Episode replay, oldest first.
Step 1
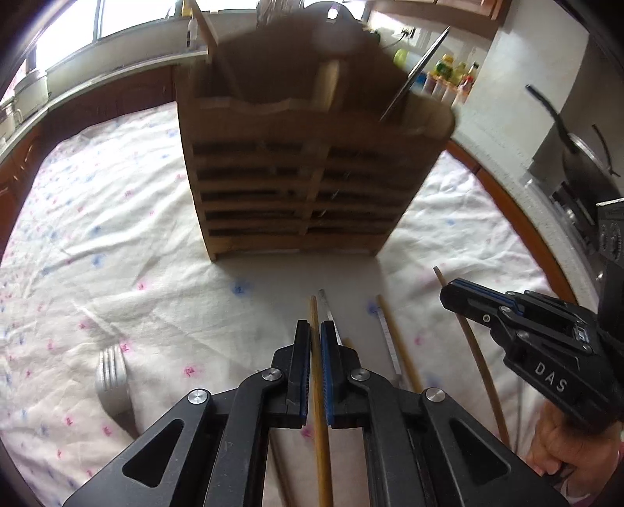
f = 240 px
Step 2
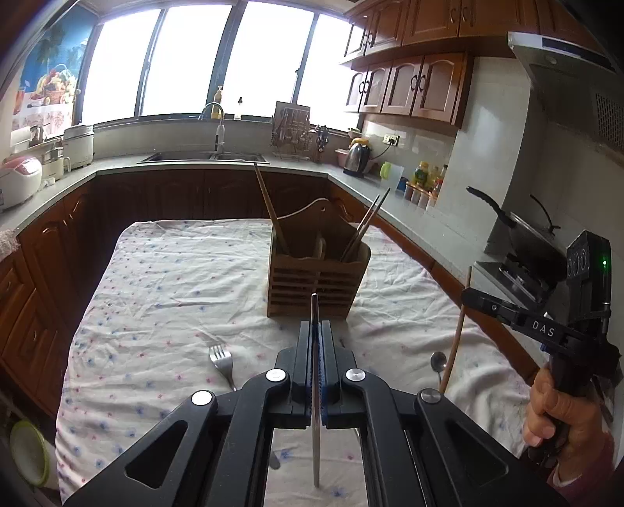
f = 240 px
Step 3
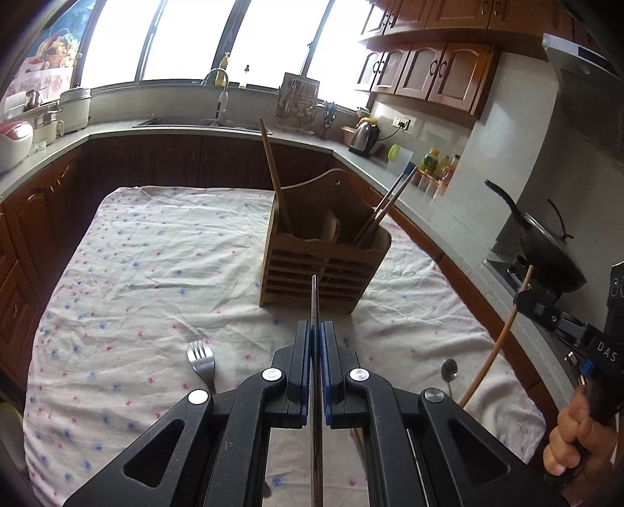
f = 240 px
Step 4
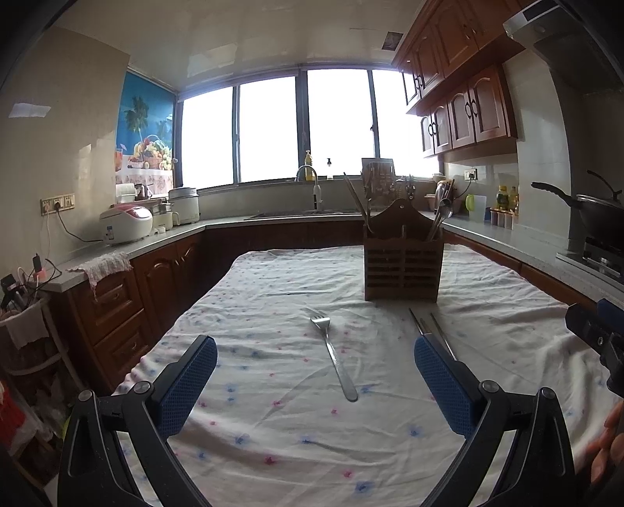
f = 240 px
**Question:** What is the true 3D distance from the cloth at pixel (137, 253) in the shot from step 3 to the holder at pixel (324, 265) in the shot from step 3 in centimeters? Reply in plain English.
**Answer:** The distance of the cloth at pixel (137, 253) in the shot from step 3 from the holder at pixel (324, 265) in the shot from step 3 is about 30.1 centimetres.

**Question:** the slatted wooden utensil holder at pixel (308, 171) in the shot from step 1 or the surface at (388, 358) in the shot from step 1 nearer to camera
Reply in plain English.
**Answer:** Looking at the slatted wooden utensil holder at pixel (308, 171) in the shot from step 1 and the surface at (388, 358) in the shot from step 1, what sits nearer the lens is the slatted wooden utensil holder at pixel (308, 171) in the shot from step 1.

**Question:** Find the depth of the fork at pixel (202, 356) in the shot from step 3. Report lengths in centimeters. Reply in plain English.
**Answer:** The fork at pixel (202, 356) in the shot from step 3 appears at a camera distance of 22.3 centimetres.

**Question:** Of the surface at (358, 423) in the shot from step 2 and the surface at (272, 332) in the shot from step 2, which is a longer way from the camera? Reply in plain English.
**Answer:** Of the surface at (358, 423) in the shot from step 2 and the surface at (272, 332) in the shot from step 2, the more distant from the viewpoint is the surface at (272, 332) in the shot from step 2.

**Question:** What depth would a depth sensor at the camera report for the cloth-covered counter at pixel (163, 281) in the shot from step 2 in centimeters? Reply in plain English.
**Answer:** Judging by eye, the cloth-covered counter at pixel (163, 281) in the shot from step 2 is 38.8 centimetres from the camera.

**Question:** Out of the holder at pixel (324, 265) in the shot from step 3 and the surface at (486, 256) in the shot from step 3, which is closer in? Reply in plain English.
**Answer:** Between the holder at pixel (324, 265) in the shot from step 3 and the surface at (486, 256) in the shot from step 3, the one more in the foreground is the holder at pixel (324, 265) in the shot from step 3.

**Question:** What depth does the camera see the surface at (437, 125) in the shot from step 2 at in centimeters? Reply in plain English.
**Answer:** The camera is separated from the surface at (437, 125) in the shot from step 2 by 96.6 centimetres.

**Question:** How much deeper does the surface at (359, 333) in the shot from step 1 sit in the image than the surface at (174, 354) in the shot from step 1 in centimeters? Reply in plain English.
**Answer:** The distance from the camera to the surface at (359, 333) in the shot from step 1 minus the distance to the surface at (174, 354) in the shot from step 1 comes out to 3.6 centimetres.

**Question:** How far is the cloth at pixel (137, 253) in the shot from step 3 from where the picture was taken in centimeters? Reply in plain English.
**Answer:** The cloth at pixel (137, 253) in the shot from step 3 has a depth from the camera of 31.0 centimetres.

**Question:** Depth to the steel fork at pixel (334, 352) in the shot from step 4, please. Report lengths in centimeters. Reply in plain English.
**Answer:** The camera sees the steel fork at pixel (334, 352) in the shot from step 4 at a depth of 29.8 centimetres.

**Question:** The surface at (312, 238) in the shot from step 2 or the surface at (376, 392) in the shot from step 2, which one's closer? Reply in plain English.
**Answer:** Out of the surface at (376, 392) in the shot from step 2 and the surface at (312, 238) in the shot from step 2, closest to the camera is the surface at (376, 392) in the shot from step 2.

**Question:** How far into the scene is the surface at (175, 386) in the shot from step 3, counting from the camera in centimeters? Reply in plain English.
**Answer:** The camera sees the surface at (175, 386) in the shot from step 3 at a depth of 19.5 centimetres.

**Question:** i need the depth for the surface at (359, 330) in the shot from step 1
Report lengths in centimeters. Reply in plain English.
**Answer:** The surface at (359, 330) in the shot from step 1 lies at roughly 16.2 centimetres from the camera.

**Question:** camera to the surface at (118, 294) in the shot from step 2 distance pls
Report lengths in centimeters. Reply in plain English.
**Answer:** The estimated depth of the surface at (118, 294) in the shot from step 2 from the camera is 32.4 centimetres.

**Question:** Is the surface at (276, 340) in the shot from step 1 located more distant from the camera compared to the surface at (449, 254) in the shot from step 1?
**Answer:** No

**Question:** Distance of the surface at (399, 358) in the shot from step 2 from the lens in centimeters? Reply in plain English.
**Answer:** The surface at (399, 358) in the shot from step 2 has a depth from the camera of 35.7 centimetres.

